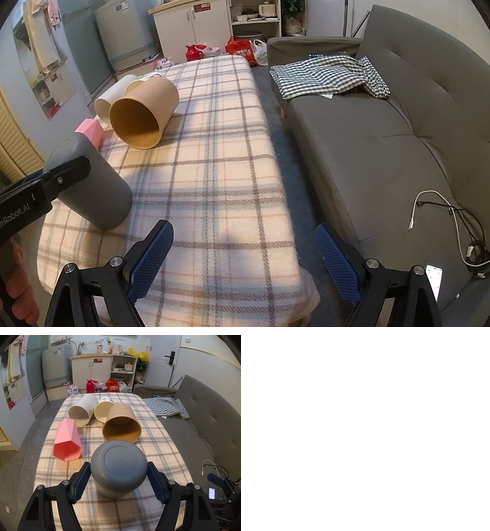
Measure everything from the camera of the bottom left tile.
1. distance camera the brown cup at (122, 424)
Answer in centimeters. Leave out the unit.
29.1
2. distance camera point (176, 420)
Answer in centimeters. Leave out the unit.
76.4
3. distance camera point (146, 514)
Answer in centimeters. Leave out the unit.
12.8
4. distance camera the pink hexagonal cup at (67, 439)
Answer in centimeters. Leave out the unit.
16.2
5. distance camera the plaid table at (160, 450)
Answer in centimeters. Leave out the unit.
24.8
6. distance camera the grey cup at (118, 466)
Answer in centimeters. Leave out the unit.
9.5
